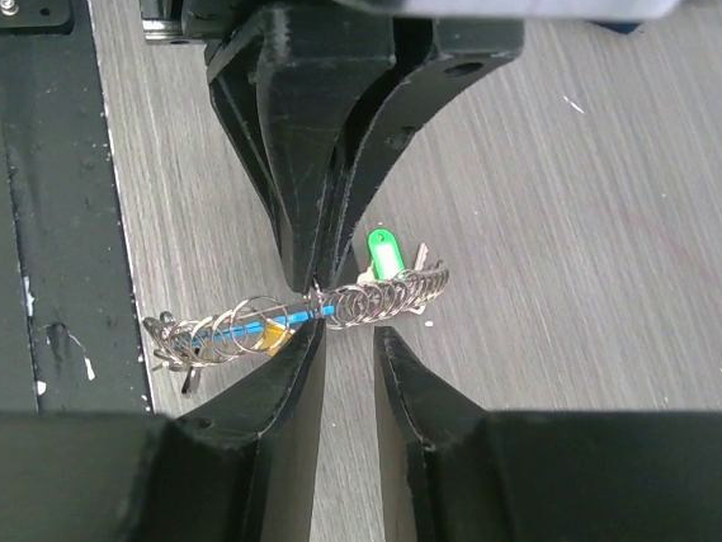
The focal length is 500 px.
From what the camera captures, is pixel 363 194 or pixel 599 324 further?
pixel 599 324

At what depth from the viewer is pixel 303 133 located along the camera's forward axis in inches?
4.58

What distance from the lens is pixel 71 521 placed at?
3.0 cm

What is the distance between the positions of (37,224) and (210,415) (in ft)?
0.965

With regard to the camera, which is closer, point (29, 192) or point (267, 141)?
point (267, 141)

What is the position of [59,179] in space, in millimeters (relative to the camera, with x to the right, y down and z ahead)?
(-194, -59, 315)

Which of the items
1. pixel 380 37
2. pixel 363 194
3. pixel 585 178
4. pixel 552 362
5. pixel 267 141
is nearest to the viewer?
pixel 380 37

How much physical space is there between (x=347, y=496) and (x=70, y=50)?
13.82 inches

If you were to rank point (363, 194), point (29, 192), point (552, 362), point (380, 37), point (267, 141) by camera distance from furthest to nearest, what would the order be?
point (552, 362) → point (29, 192) → point (363, 194) → point (267, 141) → point (380, 37)

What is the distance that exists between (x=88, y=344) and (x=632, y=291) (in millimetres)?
400

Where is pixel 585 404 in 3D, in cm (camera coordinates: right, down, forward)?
(16.7, 9.9, 37.0)

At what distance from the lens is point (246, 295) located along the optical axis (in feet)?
1.077

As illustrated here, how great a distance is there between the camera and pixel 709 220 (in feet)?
1.432

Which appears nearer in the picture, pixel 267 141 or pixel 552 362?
pixel 267 141

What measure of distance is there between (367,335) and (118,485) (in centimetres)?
31.2

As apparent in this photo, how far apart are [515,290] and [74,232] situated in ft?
1.011

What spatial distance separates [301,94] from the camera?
0.097 meters

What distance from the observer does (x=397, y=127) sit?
0.407ft

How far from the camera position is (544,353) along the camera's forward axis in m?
0.371

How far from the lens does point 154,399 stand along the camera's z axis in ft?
0.989

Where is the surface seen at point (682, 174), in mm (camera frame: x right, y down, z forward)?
(285, -86, 440)

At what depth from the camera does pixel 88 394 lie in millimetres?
293
